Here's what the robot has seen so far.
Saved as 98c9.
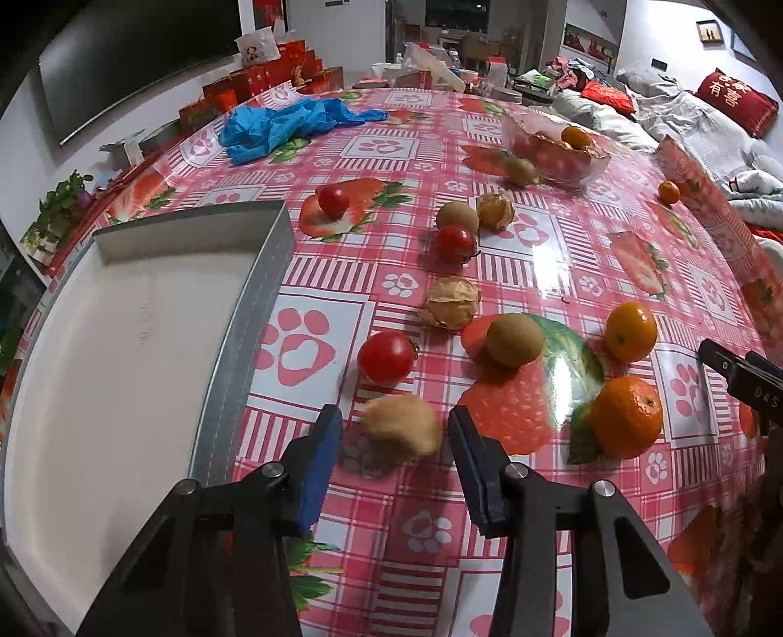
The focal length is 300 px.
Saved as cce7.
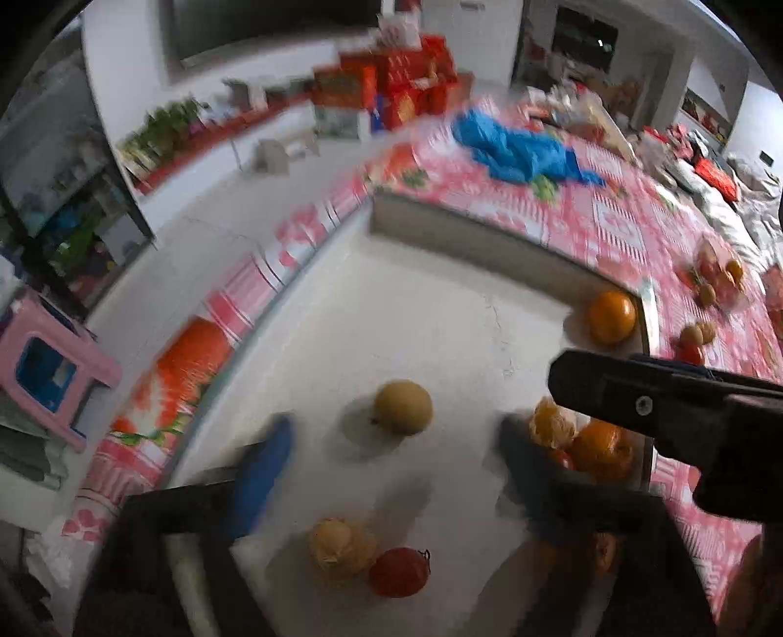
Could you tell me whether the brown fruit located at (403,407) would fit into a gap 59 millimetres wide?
Yes
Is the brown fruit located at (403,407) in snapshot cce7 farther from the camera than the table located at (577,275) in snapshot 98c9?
No
